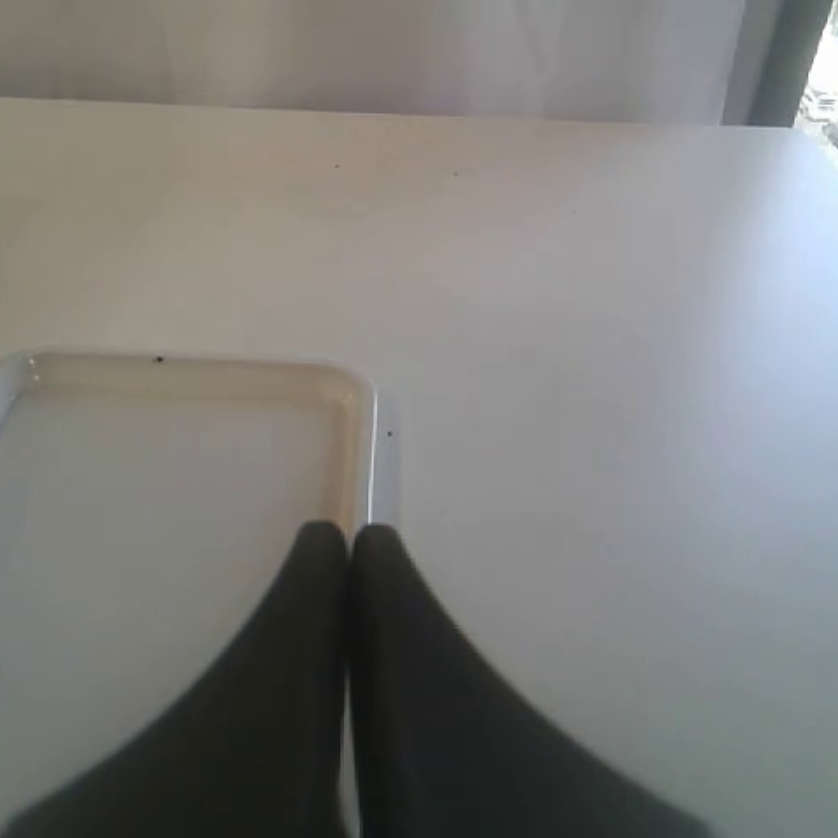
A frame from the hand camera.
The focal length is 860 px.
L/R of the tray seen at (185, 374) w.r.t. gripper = left
